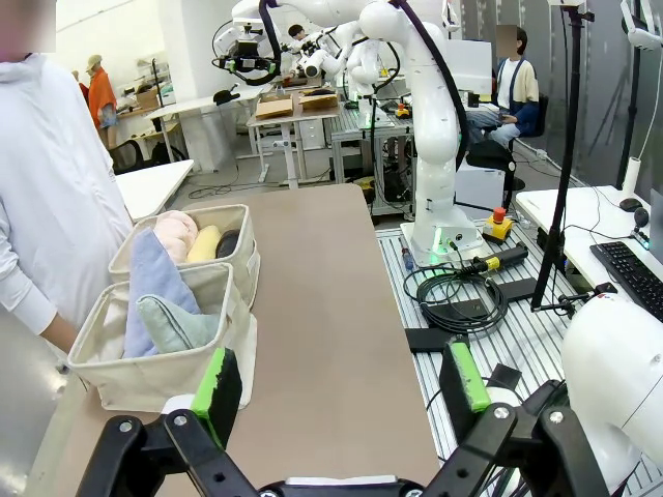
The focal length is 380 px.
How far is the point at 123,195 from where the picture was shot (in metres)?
1.44

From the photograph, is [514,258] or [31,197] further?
[514,258]

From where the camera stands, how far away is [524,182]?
10.917 ft

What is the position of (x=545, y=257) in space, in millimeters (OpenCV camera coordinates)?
(430, 9, 668)

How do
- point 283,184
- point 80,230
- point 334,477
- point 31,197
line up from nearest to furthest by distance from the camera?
point 334,477 < point 31,197 < point 80,230 < point 283,184

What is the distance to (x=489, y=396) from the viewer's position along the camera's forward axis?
106mm

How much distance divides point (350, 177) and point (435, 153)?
250.7 cm

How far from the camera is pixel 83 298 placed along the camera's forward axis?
0.70 meters

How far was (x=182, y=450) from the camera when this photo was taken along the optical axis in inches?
3.26

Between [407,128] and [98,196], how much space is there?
213.8 cm

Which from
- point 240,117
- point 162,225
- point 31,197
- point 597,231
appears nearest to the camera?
point 31,197

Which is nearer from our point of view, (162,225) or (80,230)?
(80,230)

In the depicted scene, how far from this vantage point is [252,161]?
4778mm

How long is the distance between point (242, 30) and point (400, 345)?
33.25 inches

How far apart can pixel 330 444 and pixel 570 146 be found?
62.9cm

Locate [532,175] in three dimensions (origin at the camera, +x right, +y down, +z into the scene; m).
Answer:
(2.125, -0.813, 3.495)

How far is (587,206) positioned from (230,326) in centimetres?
120.7

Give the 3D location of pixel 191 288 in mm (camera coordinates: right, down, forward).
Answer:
(-258, 66, 660)

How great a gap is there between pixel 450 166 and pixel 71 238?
36.38 inches

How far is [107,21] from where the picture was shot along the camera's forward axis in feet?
11.31

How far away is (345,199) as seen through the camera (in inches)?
43.58

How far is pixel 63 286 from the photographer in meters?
0.65
